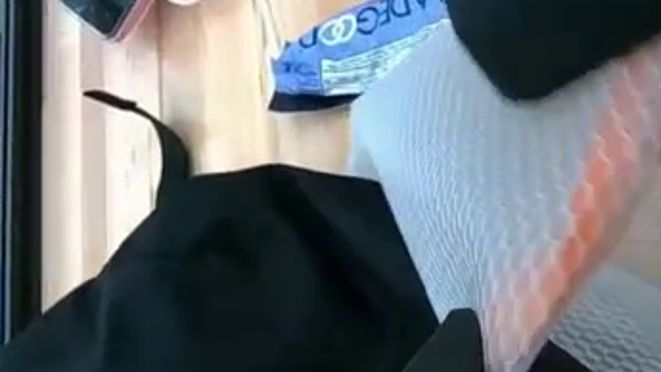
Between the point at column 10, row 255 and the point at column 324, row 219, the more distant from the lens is the point at column 10, row 255.
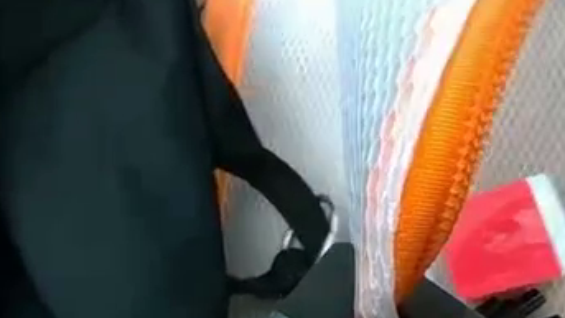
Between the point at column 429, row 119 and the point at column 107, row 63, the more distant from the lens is the point at column 107, row 63.
